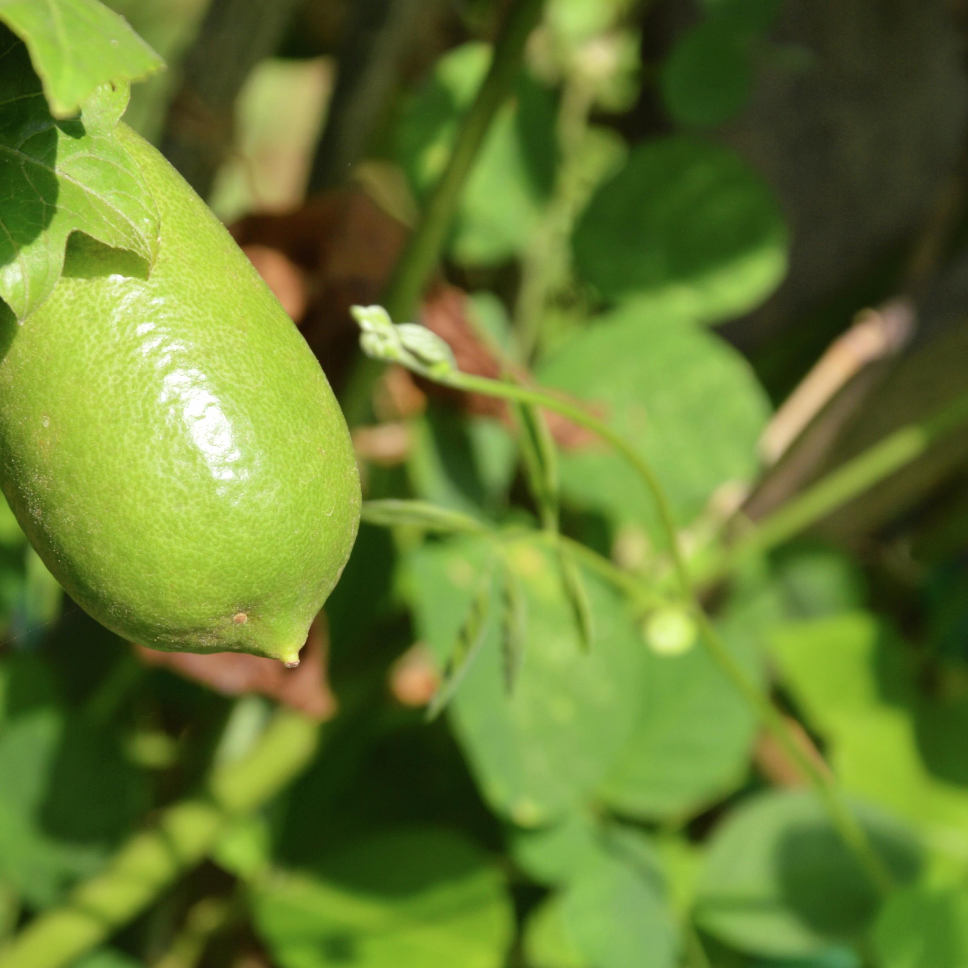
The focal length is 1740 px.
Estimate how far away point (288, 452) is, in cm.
21.8
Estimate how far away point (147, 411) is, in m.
0.214
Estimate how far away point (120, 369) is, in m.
0.214
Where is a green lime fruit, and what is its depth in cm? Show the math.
Location: (166, 436)
Edge pixels: (66, 258), (294, 660)
Size in the image = sqrt((294 - 66)^2 + (660 - 258)^2) = 462 px
True size ≈ 5.7 cm
Depth = focal length * true size / size in the image = 1740 * 5.7 / 462 = 21.5 cm
